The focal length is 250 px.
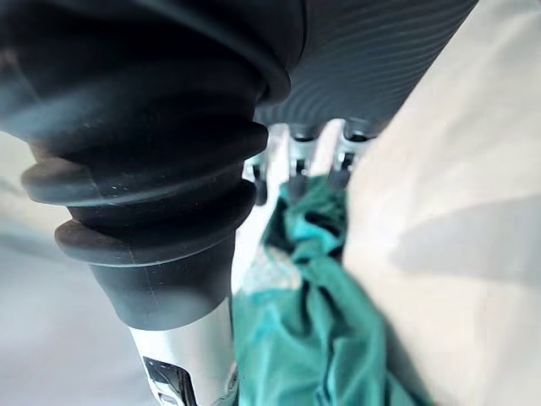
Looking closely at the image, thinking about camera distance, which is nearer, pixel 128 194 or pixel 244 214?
pixel 128 194

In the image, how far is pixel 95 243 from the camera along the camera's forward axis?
0.199ft

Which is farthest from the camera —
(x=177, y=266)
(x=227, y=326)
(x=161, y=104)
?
(x=227, y=326)

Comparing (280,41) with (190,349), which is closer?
(280,41)

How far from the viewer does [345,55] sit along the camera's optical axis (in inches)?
2.87

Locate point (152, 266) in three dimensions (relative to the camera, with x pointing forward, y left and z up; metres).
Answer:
(0.066, 0.029, -0.013)

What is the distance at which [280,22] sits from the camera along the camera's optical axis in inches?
2.21

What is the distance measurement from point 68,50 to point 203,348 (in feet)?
0.287

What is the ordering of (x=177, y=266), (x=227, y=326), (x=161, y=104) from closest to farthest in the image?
(x=161, y=104), (x=177, y=266), (x=227, y=326)

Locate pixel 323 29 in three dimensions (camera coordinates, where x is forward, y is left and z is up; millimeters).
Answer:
(64, -15, 46)

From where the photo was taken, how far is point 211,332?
0.089 m

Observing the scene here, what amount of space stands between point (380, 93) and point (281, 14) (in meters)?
0.051

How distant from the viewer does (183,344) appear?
84mm

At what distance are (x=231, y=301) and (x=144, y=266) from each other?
0.042 m

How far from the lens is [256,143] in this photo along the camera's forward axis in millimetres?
70

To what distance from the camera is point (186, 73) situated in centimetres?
4.8

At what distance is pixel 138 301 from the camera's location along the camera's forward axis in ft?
0.249

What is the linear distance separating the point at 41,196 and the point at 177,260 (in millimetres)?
35

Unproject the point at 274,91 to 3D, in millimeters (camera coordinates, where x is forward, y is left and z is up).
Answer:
(70, -3, 33)

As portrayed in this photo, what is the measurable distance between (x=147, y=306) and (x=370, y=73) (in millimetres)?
99

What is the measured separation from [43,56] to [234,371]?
0.383 feet

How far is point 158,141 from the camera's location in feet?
0.162

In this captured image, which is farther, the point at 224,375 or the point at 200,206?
the point at 224,375
